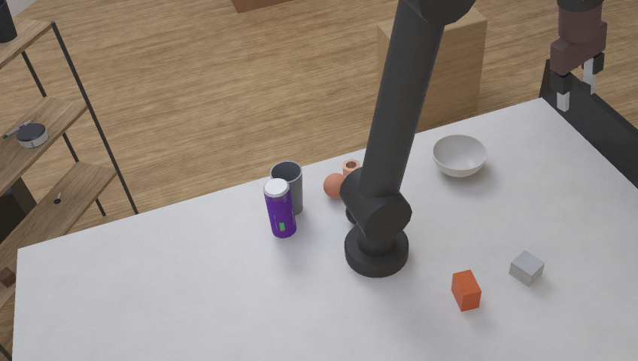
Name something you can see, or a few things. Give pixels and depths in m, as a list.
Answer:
- nut [350, 165]: 1.406 m
- bowl [459, 155]: 1.400 m
- ball [333, 185]: 1.306 m
- can [280, 207]: 1.205 m

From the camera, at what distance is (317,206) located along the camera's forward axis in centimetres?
133.3

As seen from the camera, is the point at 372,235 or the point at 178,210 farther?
the point at 178,210

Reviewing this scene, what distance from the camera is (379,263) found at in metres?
1.162

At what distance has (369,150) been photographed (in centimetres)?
102.6

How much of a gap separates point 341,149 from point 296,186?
4.422ft

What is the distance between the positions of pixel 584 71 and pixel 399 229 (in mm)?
465

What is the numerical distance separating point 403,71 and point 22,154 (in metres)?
1.340

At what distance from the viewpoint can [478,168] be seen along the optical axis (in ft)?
4.313

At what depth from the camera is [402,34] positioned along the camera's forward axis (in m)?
0.880

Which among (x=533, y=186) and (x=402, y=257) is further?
(x=533, y=186)

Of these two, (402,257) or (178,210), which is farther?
(178,210)

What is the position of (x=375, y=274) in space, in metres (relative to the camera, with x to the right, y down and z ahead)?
(0.110, 0.182, 1.168)

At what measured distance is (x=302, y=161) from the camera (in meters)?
2.552

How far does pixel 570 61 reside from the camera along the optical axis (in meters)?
1.064

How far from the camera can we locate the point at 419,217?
128.3 cm

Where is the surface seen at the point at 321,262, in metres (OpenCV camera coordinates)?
(0.005, 0.167, 1.220)

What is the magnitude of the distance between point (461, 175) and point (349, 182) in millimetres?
332
